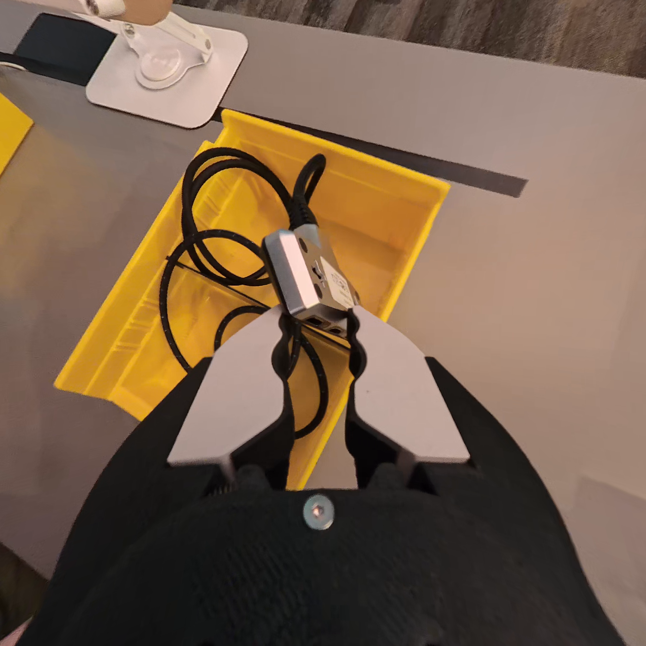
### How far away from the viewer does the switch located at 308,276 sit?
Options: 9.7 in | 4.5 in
4.5 in

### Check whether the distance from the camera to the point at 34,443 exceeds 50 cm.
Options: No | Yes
No

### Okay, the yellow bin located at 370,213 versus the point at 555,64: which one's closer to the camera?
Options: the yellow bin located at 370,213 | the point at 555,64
the yellow bin located at 370,213

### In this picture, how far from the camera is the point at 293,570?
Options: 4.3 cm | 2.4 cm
4.3 cm

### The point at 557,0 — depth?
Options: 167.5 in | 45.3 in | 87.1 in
45.3 in

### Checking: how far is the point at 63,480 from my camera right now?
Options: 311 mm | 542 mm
311 mm

